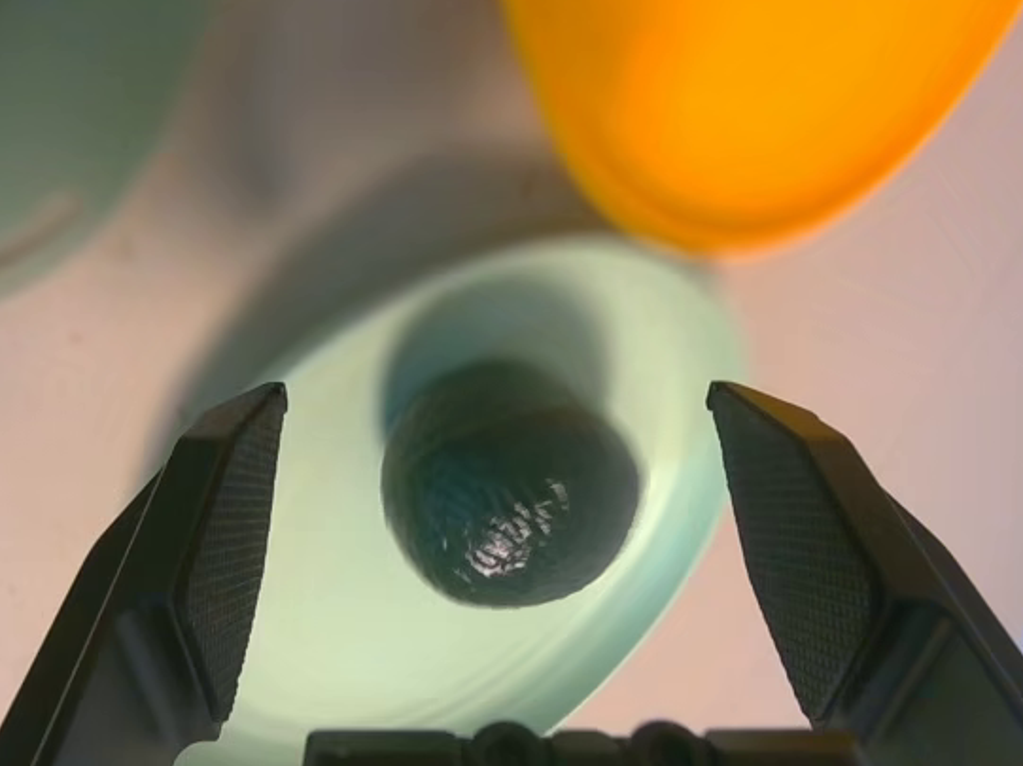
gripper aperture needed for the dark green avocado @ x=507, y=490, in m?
0.06
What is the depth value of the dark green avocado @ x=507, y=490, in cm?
17
